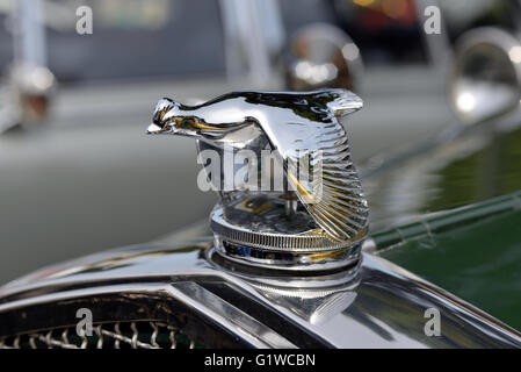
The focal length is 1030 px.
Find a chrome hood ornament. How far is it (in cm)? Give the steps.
Pixel: (282, 197)
Opposite edges: (212, 101), (354, 259)
Size in pixels = sqrt((354 - 212)**2 + (259 - 101)**2) = 212 px
True size ~ 10.3 cm
Depth = focal length * true size / size in pixels = 1030 * 10.3 / 212 = 50.0 cm
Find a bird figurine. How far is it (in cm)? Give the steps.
Pixel: (287, 142)
Opposite edges: (164, 98), (366, 202)
Size in pixels = sqrt((366 - 164)**2 + (202 - 98)**2) = 227 px
True size ~ 10.9 cm
Depth = focal length * true size / size in pixels = 1030 * 10.9 / 227 = 49.5 cm
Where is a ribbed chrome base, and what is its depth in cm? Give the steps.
Pixel: (280, 248)
Opposite edges: (215, 237), (357, 259)
Size in pixels = sqrt((357 - 215)**2 + (259 - 237)**2) = 144 px
True size ~ 7.2 cm
Depth = focal length * true size / size in pixels = 1030 * 7.2 / 144 = 51.5 cm
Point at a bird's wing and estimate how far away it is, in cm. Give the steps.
Pixel: (323, 161)
Opposite edges: (304, 95), (344, 240)
Size in pixels = sqrt((344 - 304)**2 + (240 - 95)**2) = 150 px
True size ~ 7.1 cm
Depth = focal length * true size / size in pixels = 1030 * 7.1 / 150 = 48.8 cm
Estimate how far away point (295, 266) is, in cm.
50.9
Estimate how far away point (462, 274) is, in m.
0.550
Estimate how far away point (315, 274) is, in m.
0.514
